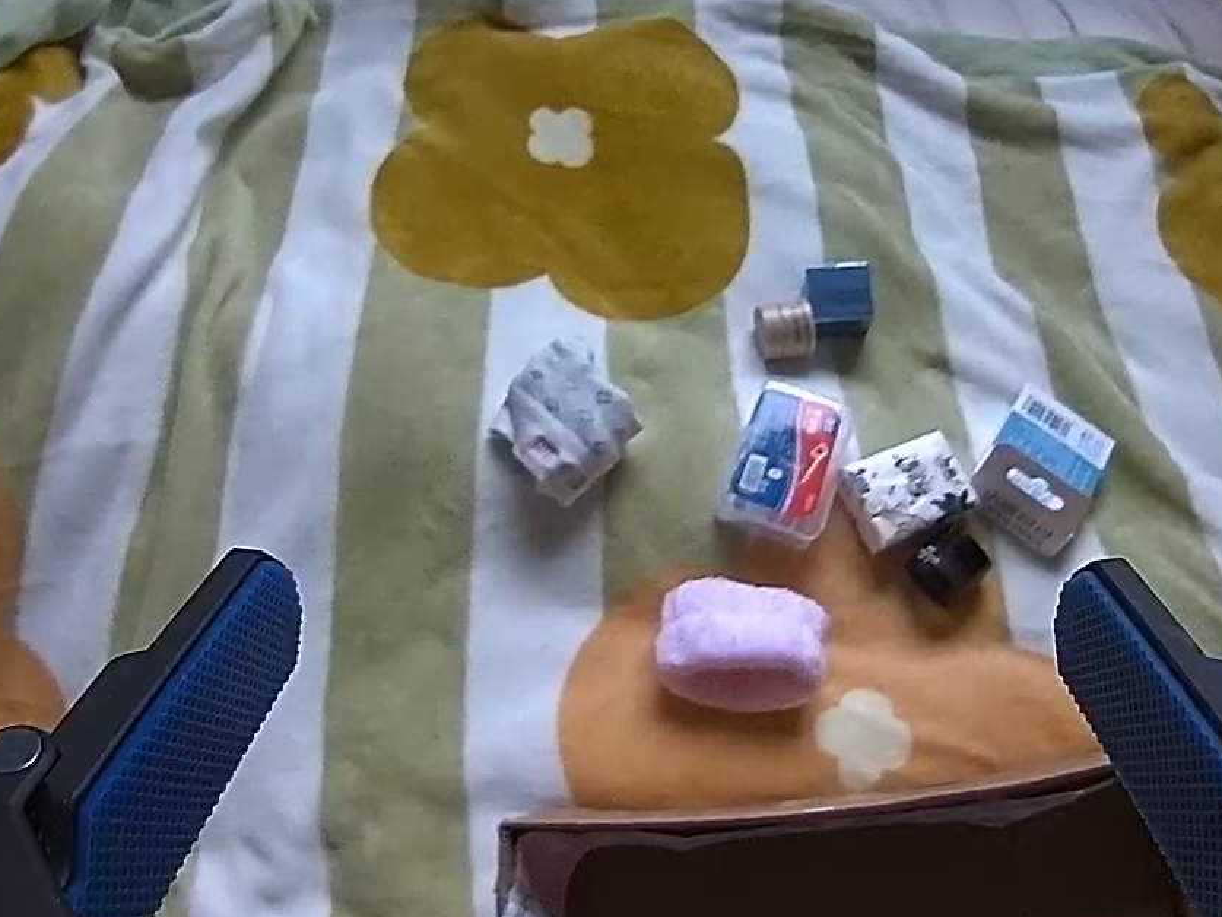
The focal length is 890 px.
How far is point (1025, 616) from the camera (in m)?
0.458
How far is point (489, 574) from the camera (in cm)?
46.4
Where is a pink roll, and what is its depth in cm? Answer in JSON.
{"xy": [740, 644], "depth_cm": 41.5}
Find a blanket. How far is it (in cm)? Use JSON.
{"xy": [215, 320], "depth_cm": 51.0}
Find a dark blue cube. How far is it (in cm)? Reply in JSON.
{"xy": [838, 294], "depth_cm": 55.2}
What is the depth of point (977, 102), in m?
0.647
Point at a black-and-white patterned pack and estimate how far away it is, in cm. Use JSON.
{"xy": [911, 491], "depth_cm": 47.6}
